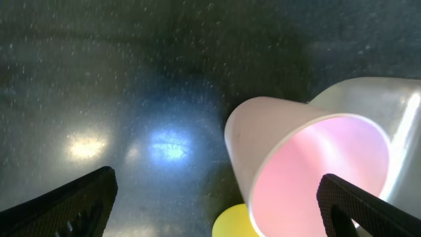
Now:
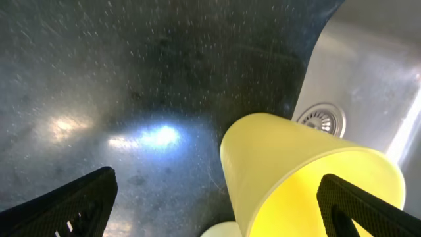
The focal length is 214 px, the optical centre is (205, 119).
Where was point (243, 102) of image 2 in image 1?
[224, 199]
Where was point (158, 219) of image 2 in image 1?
out of view
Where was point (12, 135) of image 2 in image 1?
out of view
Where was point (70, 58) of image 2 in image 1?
hidden
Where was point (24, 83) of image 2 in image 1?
hidden
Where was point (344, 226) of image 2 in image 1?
on the gripper
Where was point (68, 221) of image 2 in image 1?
on the gripper
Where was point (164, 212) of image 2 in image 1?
out of view
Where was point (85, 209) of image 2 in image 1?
on the gripper
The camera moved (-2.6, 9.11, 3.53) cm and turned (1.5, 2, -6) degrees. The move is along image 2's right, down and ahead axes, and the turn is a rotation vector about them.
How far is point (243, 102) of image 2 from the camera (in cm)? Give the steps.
Same point in image 1: (224, 199)
Lens distortion: small
Without the rotation = (224, 199) rotated by (-1.5, -2, 6) degrees = (208, 206)
Parallax in y = 206 − 102 = 104 px
Pixels from centre = 206 − 119 = 87 px
Depth = (focal length × move down − pixels from centre × move ahead) ÷ parallax = (214 × 9.11 − 87 × 3.53) ÷ 104 = (1949.54 − 307.11) ÷ 104 = 1642.43 ÷ 104 = 15.8 cm
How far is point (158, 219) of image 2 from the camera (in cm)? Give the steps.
Same point in image 1: out of view, so can't triangulate
Estimated depth ≈ 16.7 cm
